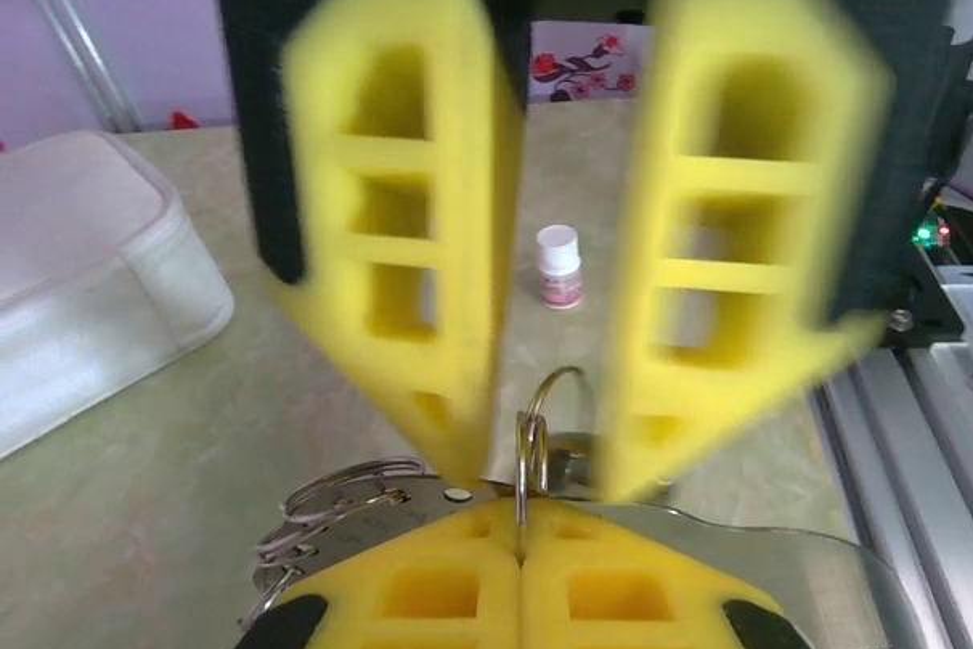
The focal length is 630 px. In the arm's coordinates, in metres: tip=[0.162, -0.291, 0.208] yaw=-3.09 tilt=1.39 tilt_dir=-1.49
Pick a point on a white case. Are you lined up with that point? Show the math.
White case: pixel (113, 286)
Spot straight below the gripper: (521, 492)
Error right in the image ~ -0.267 m
Error up in the image ~ 0.233 m
Image right, in the arm's axes = (cos(yaw), sin(yaw)) = (cos(-3.09), sin(-3.09)) = (-0.999, -0.052)
Image up, in the arm's axes = (-sin(yaw), cos(yaw)) = (0.052, -0.999)
Move = error right * image right + error up * image up = -0.267 * (-0.999, -0.052) + 0.233 * (0.052, -0.999) = (0.279, -0.219) m
Target = tip + move = (0.162, -0.291) + (0.279, -0.219) = (0.441, -0.510) m
Distance to move = sqrt(0.279**2 + (-0.219)**2) = 0.355 m
Lined up (within 0.02 m)? 0.355 >= 0.02, so no
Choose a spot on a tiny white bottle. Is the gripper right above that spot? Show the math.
Tiny white bottle: pixel (557, 262)
Spot straight below the gripper: (521, 492)
Error right in the image ~ -0.002 m
Error up in the image ~ 0.266 m
Image right, in the arm's axes = (cos(yaw), sin(yaw)) = (cos(-3.09), sin(-3.09)) = (-0.999, -0.052)
Image up, in the arm's axes = (-sin(yaw), cos(yaw)) = (0.052, -0.999)
Move = error right * image right + error up * image up = -0.002 * (-0.999, -0.052) + 0.266 * (0.052, -0.999) = (0.016, -0.266) m
Target = tip + move = (0.162, -0.291) + (0.016, -0.266) = (0.178, -0.557) m
Distance to move = sqrt(0.016**2 + (-0.266)**2) = 0.266 m
Lined up (within 0.02 m)? 0.266 >= 0.02, so no
